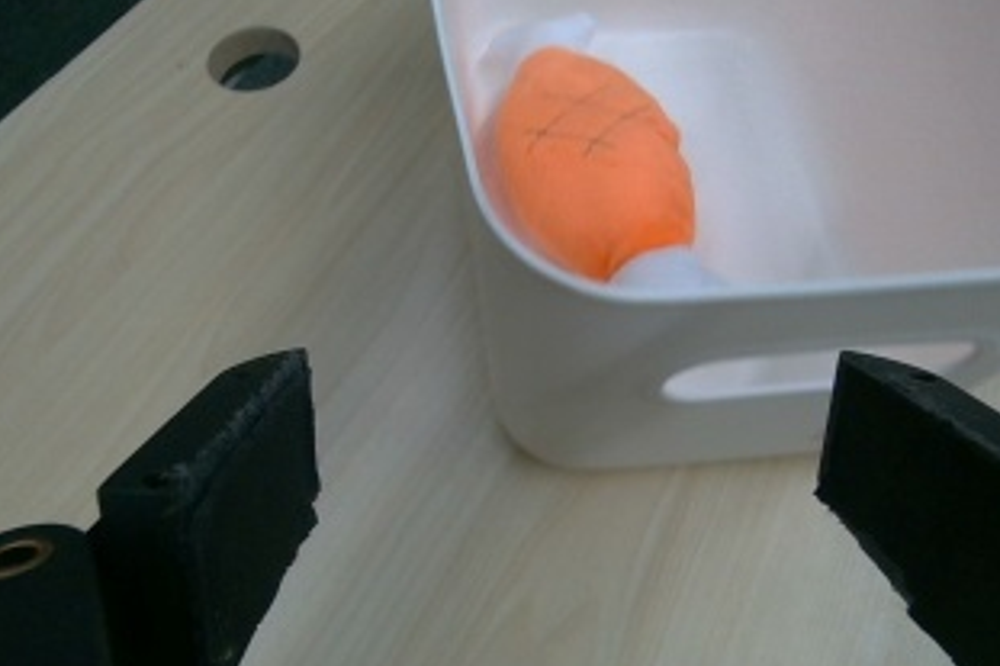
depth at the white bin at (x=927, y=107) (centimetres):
27
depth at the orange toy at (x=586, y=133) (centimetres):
27
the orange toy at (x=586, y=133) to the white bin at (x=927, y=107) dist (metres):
0.13
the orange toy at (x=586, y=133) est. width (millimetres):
74
